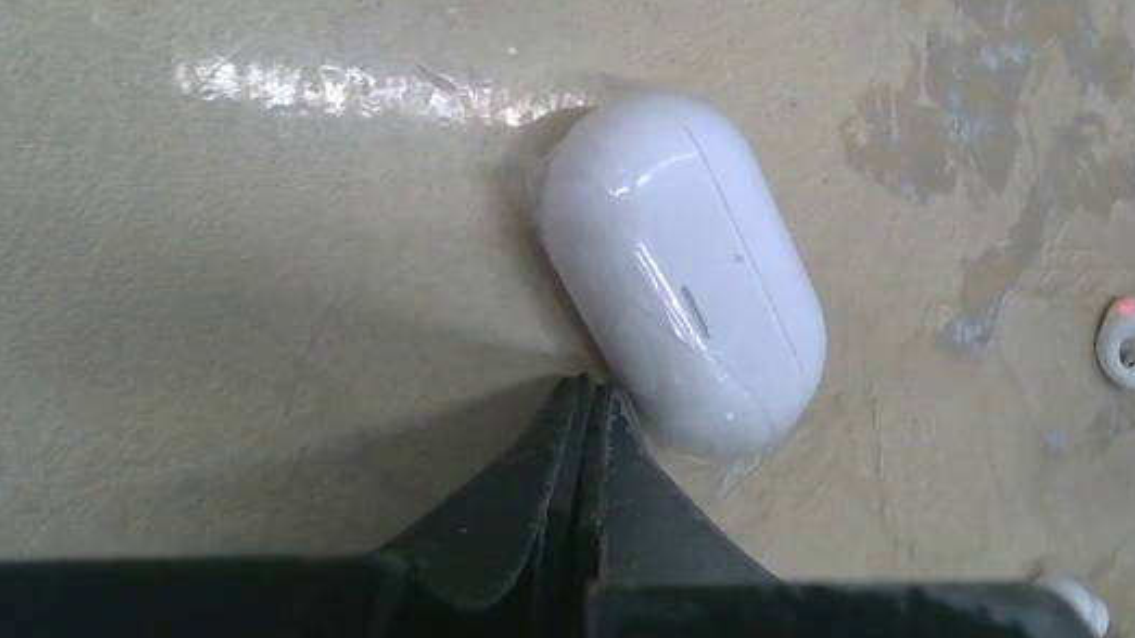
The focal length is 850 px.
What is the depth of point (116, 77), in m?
0.11
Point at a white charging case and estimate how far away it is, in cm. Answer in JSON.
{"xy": [662, 233], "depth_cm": 13.2}
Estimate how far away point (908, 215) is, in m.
0.19
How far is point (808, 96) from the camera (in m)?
0.18
